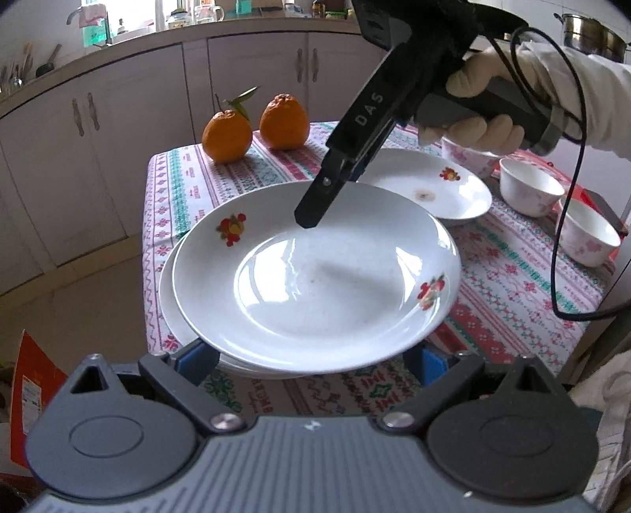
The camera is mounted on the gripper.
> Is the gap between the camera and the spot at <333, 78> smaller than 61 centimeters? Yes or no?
No.
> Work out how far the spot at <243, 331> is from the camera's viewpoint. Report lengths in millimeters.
148
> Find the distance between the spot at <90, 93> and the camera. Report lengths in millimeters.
621
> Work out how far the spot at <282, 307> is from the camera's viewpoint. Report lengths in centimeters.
16.9
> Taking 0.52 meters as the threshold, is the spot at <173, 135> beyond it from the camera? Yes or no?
Yes.
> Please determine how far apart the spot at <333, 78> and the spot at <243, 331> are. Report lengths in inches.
47.2
